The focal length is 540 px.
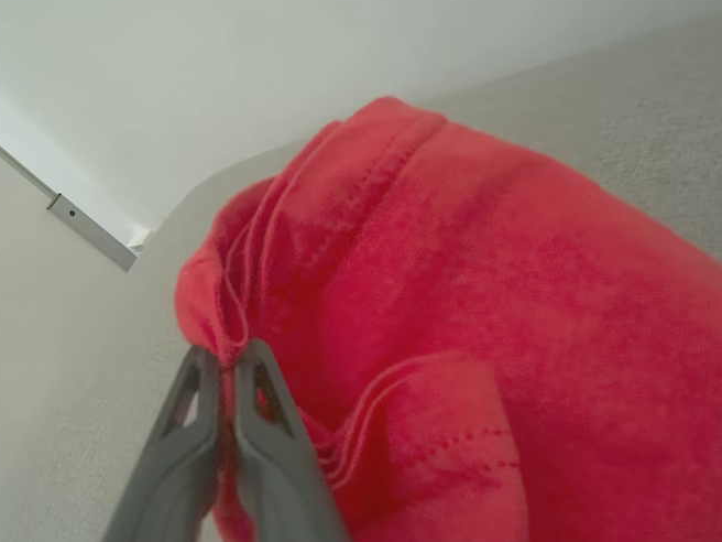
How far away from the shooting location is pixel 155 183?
0.907 meters

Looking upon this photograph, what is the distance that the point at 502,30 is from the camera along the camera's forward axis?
0.514 meters

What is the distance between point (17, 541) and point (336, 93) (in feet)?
1.825

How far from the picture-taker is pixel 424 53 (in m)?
0.555

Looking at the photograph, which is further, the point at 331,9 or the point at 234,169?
the point at 234,169

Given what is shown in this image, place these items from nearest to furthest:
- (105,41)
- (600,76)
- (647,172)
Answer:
(647,172) < (600,76) < (105,41)

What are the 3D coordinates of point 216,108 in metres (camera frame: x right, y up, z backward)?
(-0.192, 0.215, -0.727)

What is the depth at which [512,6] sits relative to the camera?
49.6 centimetres

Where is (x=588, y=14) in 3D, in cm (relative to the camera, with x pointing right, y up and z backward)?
(16.8, 19.2, -48.0)

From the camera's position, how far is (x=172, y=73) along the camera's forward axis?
2.328 ft

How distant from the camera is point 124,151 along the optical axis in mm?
874

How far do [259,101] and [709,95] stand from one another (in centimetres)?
51.3

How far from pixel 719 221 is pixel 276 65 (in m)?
0.515

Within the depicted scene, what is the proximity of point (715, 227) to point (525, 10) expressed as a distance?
0.335 meters

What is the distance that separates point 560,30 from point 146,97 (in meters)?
0.531

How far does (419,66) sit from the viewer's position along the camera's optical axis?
0.568 metres

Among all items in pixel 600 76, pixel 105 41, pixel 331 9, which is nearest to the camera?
pixel 600 76

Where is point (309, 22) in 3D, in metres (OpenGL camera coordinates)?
(-0.054, 0.247, -0.578)

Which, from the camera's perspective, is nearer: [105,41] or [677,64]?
[677,64]

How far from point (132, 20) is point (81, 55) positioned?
0.144 meters

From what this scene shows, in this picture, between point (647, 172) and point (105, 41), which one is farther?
point (105, 41)

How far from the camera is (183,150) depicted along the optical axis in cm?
81.5

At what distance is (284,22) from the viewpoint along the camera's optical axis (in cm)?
58.9
